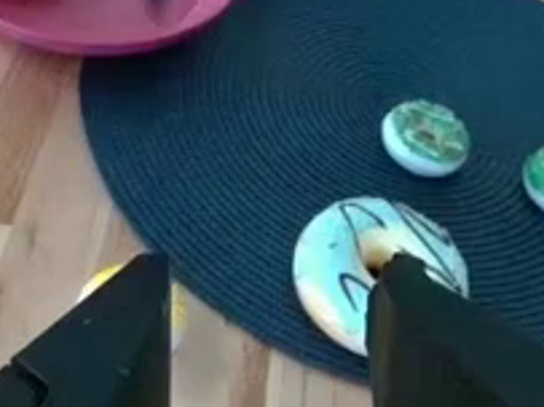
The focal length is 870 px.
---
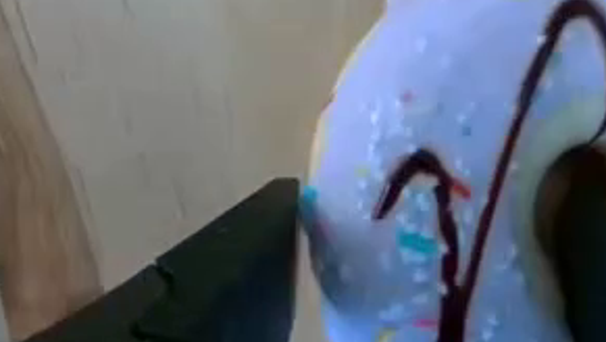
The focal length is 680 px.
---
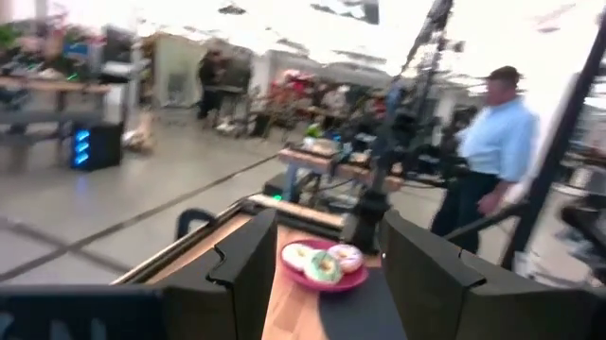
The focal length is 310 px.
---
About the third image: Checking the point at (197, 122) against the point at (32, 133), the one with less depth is the point at (32, 133).
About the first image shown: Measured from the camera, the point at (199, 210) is 18 inches away.
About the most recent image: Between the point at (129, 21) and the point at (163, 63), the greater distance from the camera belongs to the point at (129, 21).
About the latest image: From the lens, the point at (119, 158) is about 136 inches away.
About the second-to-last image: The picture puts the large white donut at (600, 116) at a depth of 4 inches.
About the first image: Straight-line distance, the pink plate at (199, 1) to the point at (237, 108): 4 inches.
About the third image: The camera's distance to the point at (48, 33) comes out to 136 inches.
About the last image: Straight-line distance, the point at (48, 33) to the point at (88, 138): 59 inches.
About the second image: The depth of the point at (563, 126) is 4 inches.
